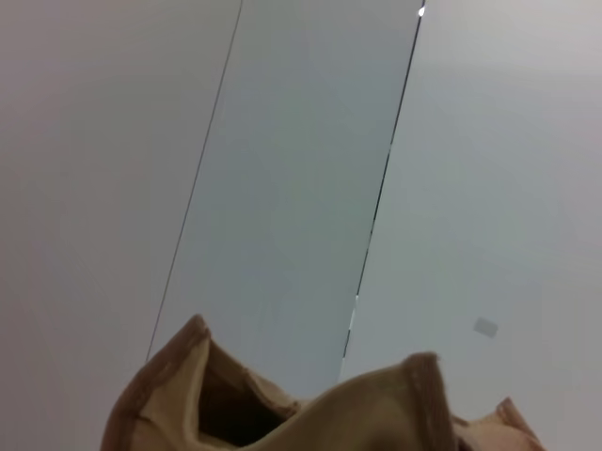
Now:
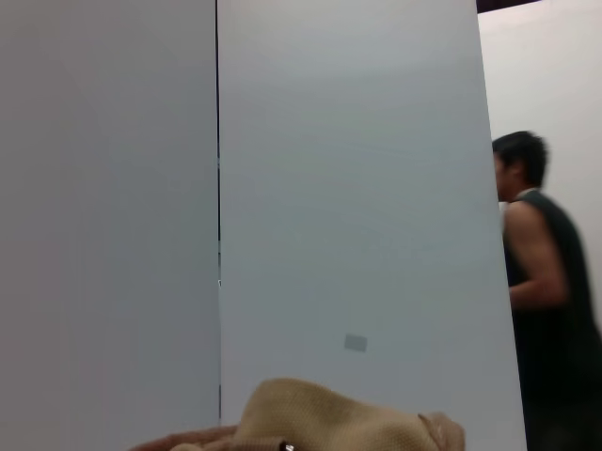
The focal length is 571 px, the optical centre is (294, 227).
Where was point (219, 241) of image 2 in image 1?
[378, 202]
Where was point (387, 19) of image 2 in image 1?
[597, 22]
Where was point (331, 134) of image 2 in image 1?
[510, 125]
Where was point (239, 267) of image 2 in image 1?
[390, 229]
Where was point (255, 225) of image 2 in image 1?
[414, 196]
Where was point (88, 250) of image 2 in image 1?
[278, 183]
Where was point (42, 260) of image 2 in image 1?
[245, 183]
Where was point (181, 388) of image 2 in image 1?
[319, 319]
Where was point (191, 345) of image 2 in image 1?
[335, 286]
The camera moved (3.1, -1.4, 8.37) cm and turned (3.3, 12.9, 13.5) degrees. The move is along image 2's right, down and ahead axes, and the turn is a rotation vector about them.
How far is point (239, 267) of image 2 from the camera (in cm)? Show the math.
Same point in image 1: (390, 229)
Lens distortion: small
With the camera's turn undone = (390, 229) rotated by (-3.3, -12.9, -13.5) degrees = (263, 254)
Disparity in x = 263 − 239 = 24 px
Pixels from centre = 263 − 294 = -31 px
Depth = (focal length × move right − pixels from centre × move ahead) / disparity = (571 × 3.1 − (-31) × 8.37) / 24 = (1770.1 − (-259.47)) / 24 = 2029.57 / 24 = 84.6 cm
